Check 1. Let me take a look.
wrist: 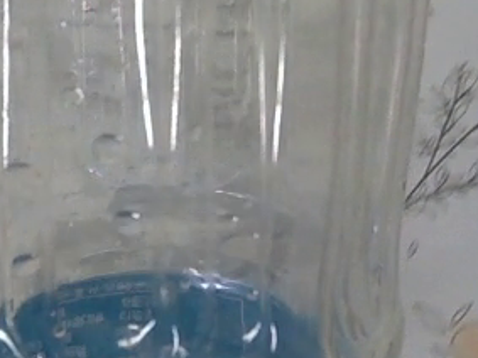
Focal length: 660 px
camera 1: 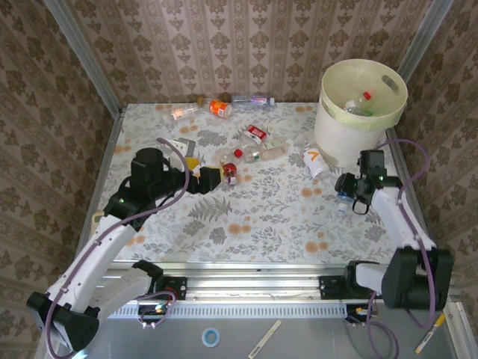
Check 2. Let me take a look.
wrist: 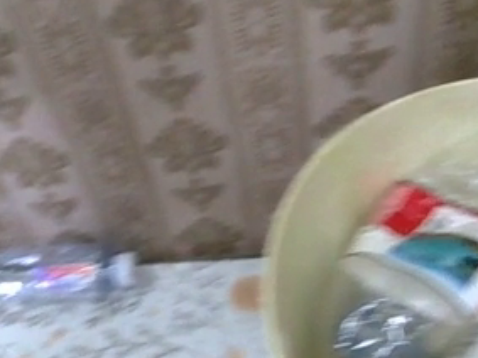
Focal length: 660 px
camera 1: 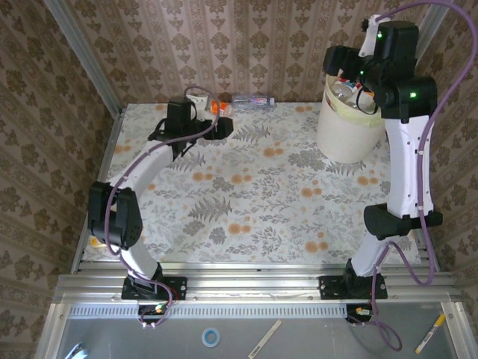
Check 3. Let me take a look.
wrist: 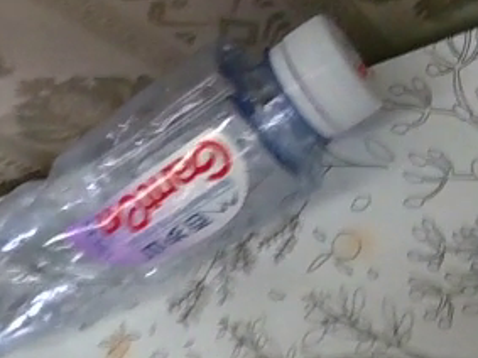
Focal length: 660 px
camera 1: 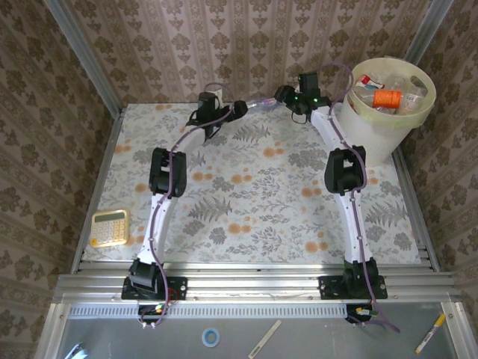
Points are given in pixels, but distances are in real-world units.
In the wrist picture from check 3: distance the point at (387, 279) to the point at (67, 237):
10 centimetres
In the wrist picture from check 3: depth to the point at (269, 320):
22 centimetres
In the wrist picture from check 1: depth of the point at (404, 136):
19 centimetres
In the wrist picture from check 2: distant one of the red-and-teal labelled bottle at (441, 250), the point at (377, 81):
The point at (377, 81)
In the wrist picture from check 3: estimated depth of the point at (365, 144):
22 centimetres
